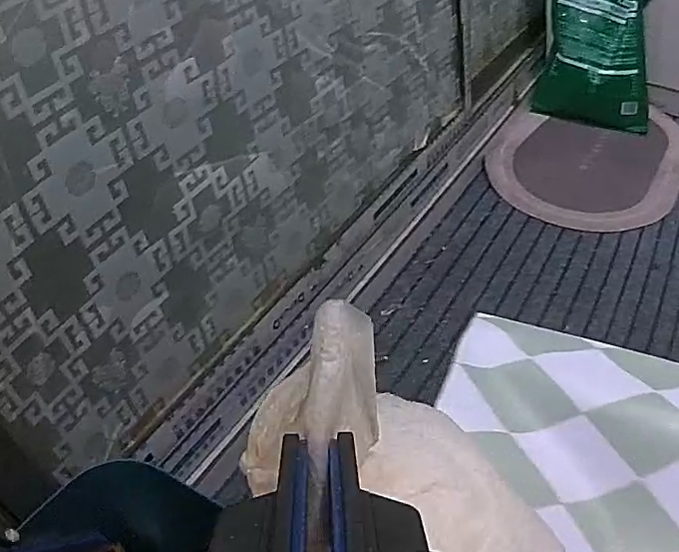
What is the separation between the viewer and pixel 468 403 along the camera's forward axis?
0.20 meters

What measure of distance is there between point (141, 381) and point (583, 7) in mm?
1117

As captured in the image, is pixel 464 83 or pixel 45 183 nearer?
pixel 45 183

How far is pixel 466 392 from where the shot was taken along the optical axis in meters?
0.20

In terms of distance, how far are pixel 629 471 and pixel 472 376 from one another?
2.57 inches

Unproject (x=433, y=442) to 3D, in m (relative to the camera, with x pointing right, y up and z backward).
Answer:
(0.022, -0.039, -0.140)

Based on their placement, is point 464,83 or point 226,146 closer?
point 226,146

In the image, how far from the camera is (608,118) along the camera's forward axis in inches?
47.11

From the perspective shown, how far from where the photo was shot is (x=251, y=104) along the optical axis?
0.60 m

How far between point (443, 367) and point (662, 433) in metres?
0.62

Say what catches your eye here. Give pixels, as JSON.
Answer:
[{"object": "crumpled off-white tissue", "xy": [419, 487]}]

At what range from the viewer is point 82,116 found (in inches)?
17.21

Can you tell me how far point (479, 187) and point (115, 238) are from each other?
76.0 centimetres

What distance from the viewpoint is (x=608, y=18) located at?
3.631ft

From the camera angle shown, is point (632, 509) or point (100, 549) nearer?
point (632, 509)

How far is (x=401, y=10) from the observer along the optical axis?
2.600ft

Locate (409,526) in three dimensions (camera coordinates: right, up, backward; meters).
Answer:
(0.012, -0.041, -0.094)

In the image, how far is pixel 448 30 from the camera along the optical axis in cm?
93.0
